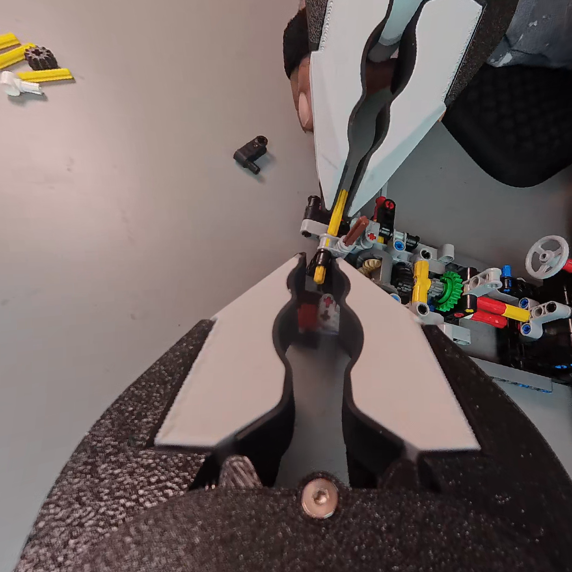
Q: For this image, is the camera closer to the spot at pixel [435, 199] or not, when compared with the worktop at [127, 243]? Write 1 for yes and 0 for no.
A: 0
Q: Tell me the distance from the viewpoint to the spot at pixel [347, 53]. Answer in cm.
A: Roughly 13.3 cm.
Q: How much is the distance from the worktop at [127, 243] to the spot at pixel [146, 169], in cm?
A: Roughly 4.6 cm.
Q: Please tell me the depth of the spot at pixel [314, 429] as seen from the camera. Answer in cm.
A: Roughly 15.0 cm.
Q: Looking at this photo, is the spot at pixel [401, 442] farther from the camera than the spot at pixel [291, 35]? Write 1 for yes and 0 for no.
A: 0
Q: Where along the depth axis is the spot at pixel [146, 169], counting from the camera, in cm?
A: Roughly 18.5 cm.
